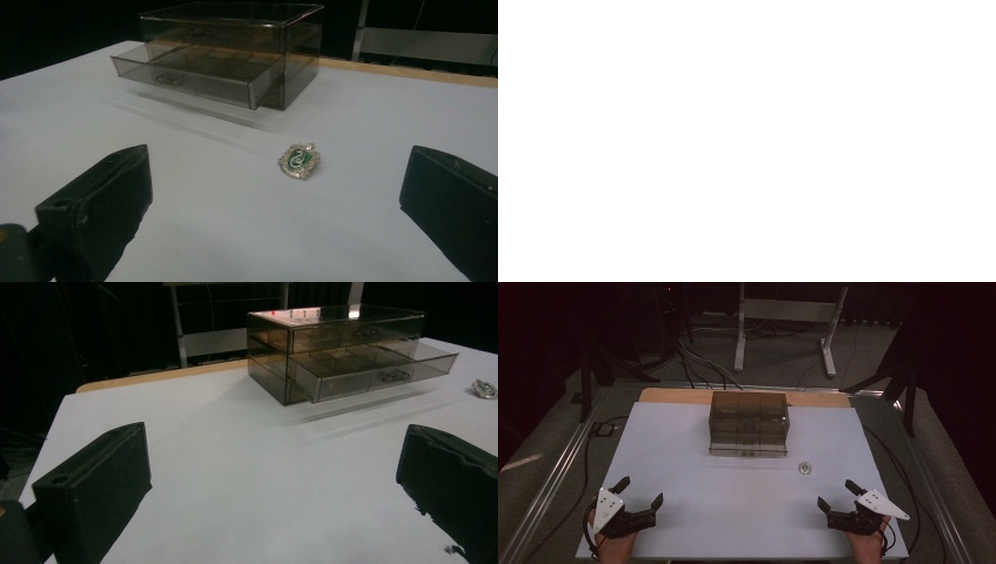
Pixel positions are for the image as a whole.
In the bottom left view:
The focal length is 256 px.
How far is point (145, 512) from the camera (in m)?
0.212
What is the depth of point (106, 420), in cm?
34.1
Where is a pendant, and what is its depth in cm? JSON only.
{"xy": [484, 388], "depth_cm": 37.4}
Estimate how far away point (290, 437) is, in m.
0.296
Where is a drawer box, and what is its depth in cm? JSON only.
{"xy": [335, 346], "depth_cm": 34.1}
